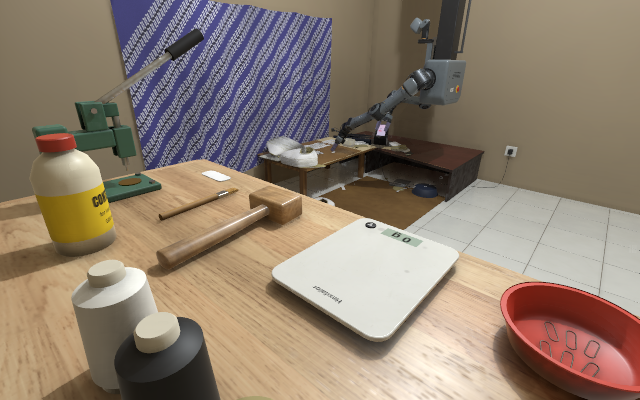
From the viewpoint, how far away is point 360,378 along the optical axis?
29.2 centimetres

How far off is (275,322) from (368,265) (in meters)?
0.140

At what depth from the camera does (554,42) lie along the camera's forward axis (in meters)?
2.355

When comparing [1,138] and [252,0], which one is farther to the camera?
[252,0]

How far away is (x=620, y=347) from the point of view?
320 mm

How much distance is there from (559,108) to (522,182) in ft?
2.067

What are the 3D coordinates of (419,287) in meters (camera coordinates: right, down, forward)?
(0.118, 0.103, 0.383)

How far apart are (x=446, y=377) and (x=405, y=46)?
3.293m

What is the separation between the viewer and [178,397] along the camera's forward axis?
197mm

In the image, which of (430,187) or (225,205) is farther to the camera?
(430,187)

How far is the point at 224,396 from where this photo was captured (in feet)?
0.901

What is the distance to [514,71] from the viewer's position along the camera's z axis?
8.415ft

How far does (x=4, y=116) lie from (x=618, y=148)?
361.8 centimetres

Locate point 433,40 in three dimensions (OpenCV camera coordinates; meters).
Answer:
(0.733, -1.030, 2.090)

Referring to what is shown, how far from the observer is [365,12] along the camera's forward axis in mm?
3092

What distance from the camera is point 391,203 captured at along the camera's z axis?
2439 mm

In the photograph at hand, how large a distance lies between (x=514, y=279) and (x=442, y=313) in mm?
135

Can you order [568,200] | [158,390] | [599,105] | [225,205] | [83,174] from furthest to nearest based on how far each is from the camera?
[568,200], [599,105], [225,205], [83,174], [158,390]

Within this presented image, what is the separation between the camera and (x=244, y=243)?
1.652 ft

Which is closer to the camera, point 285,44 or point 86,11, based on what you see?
point 86,11

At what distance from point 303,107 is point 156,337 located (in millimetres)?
2756

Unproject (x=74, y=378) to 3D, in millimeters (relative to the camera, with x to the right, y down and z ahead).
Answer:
(-218, 159, 288)

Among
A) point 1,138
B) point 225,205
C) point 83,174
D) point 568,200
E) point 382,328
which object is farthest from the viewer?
point 568,200
